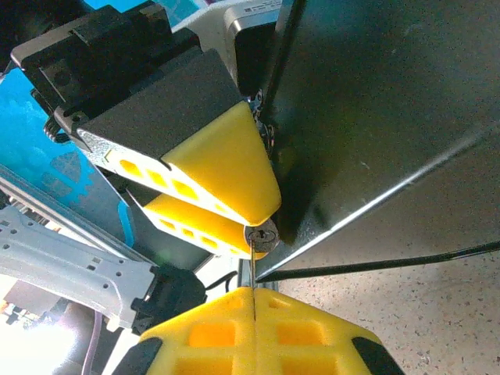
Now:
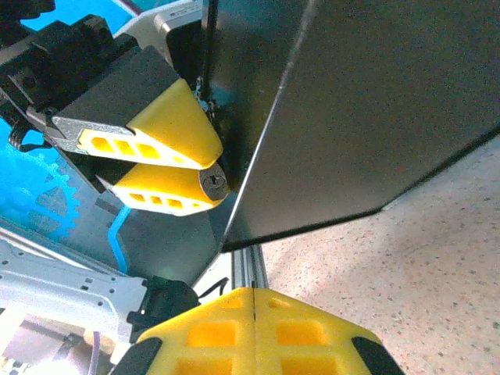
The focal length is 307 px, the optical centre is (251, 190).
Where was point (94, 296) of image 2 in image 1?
[99, 277]
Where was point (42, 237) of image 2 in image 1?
[53, 200]
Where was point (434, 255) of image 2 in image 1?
[477, 295]
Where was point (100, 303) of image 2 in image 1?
[105, 285]
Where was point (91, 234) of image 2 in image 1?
[101, 204]
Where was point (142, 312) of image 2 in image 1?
[148, 298]
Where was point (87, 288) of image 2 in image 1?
[93, 268]
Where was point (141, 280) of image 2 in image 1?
[150, 265]
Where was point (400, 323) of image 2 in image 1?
[427, 364]
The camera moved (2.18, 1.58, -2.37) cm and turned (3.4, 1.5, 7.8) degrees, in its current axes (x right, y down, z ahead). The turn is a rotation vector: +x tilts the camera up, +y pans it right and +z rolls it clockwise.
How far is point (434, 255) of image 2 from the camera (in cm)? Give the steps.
Match in image 1: (477, 295)
Lens distortion: small
Without the rotation = (477, 295) rotated by (-3.4, -1.5, -7.8) degrees = (482, 282)
Disparity in x = 482 − 434 = 48 px
Pixels from centre = 482 − 251 = 231 px
Depth = (focal length × move right − pixels from centre × move ahead) / disparity = (307 × 2.18 − 231 × (-2.37)) / 48 = (669.26 − (-547.47)) / 48 = 1216.73 / 48 = 25.3 cm
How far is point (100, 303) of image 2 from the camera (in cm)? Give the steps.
Match in image 1: (105, 285)
Lens distortion: small
Without the rotation = (105, 285) rotated by (-3.4, -1.5, -7.8) degrees = (108, 327)
Disparity in y = 327 − 303 = 24 px
Pixels from centre = 327 − 190 = 137 px
Depth = (focal length × move down − pixels from centre × move ahead) / disparity = (307 × 1.58 − 137 × (-2.37)) / 24 = (485.06 − (-324.69)) / 24 = 809.75 / 24 = 33.7 cm
